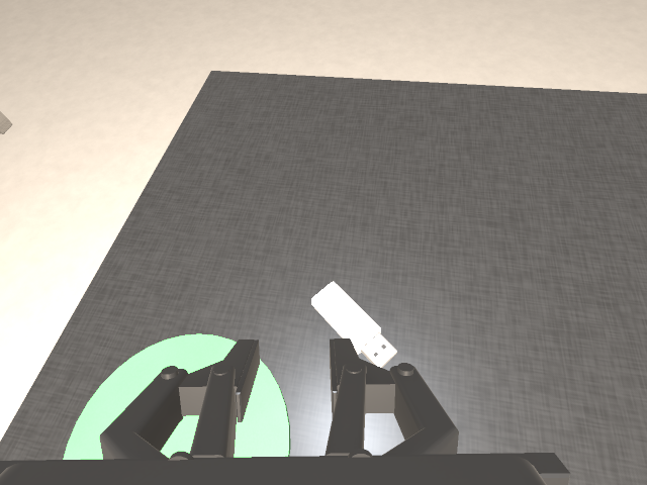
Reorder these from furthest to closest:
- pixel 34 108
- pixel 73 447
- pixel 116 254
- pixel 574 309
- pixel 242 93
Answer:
pixel 34 108, pixel 242 93, pixel 116 254, pixel 574 309, pixel 73 447

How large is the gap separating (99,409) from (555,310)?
222 mm

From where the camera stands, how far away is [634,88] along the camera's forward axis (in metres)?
1.584

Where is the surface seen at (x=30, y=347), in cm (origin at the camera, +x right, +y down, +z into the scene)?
(-91.1, 32.6, 111.3)

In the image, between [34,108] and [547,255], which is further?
[34,108]

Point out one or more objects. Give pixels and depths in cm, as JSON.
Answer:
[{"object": "USB stick", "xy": [353, 324], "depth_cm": 16.9}]

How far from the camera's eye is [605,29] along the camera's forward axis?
183.5cm

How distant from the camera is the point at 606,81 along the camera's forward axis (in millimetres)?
1620

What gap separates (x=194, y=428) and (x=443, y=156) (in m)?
0.211

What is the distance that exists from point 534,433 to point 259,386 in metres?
0.120

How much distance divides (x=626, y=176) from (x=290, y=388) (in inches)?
9.25

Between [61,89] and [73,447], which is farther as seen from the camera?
[61,89]

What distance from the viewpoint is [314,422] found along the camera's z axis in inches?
6.21

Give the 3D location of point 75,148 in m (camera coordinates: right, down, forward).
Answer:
(-1.107, -0.421, 1.594)

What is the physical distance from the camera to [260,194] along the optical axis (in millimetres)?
229

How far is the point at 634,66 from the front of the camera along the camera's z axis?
1666 mm

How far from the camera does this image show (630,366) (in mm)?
162

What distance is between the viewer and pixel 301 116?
0.267 metres
